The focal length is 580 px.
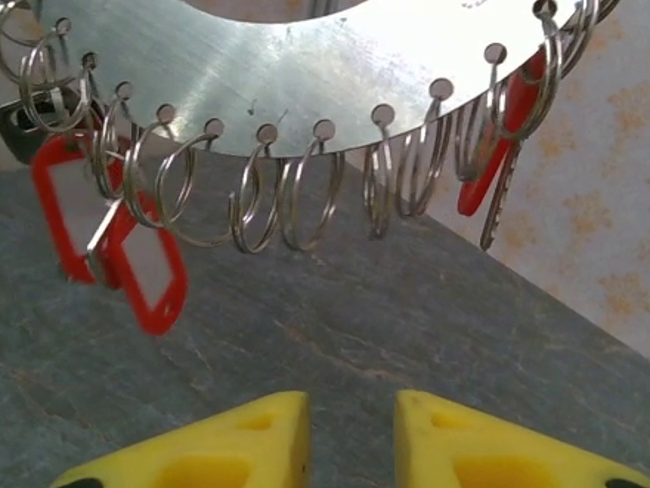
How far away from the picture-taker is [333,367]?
0.486 m

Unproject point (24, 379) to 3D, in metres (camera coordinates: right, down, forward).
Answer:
(-0.209, 0.093, 0.418)

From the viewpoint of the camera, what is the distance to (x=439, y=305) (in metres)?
0.595

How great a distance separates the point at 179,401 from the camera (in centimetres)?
42.7

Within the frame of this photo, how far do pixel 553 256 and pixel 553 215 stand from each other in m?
0.049

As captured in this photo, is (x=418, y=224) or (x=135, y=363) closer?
(x=135, y=363)

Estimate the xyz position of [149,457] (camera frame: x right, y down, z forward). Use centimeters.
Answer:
(-2.1, 2.5, 7.2)

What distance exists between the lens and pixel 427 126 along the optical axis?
10.5cm

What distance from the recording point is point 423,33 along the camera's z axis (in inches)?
4.04

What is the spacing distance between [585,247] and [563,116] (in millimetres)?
150

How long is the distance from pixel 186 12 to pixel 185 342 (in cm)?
39.3

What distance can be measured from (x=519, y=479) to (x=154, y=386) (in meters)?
0.397

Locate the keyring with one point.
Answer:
(319, 45)

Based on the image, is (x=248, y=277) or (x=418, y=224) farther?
(x=418, y=224)

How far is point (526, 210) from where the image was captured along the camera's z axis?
2.239ft

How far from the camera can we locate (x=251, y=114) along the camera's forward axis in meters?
0.111

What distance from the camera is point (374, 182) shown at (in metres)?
0.109

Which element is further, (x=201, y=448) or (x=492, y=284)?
(x=492, y=284)
